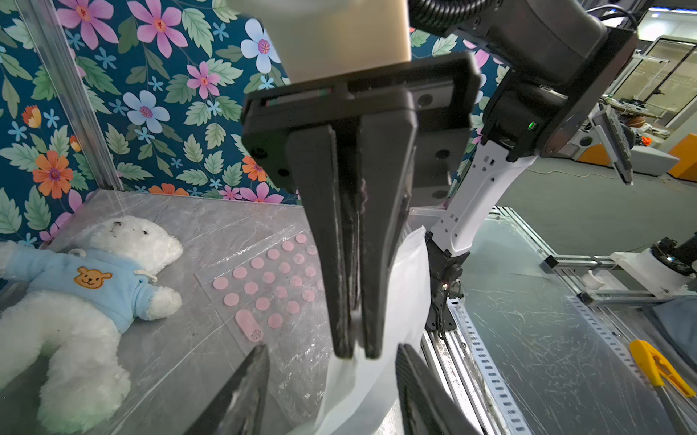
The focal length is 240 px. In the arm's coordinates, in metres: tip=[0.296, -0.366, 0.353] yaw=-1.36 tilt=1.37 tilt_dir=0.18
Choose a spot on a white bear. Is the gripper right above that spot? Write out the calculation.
White bear: at (88, 293)
Where the gripper would land: (337, 356)
Error right in the picture ≈ -0.305 m
Error up in the picture ≈ 0.157 m
Picture right, in the arm's axes = (cos(yaw), sin(yaw)) = (cos(-1.36), sin(-1.36)) = (0.209, -0.978)
Picture up, in the arm's axes = (-sin(yaw), cos(yaw)) = (0.978, 0.209)
Move = error right * picture right + error up * picture up = -0.305 * (0.209, -0.978) + 0.157 * (0.978, 0.209) = (0.090, 0.331) m
New position = tip + move = (0.296, -0.366) + (0.090, 0.331) = (0.386, -0.035) m
Distance to move = sqrt(0.090^2 + 0.331^2) = 0.343 m
Lined up (within 0.02 m)? 0.343 >= 0.02, so no
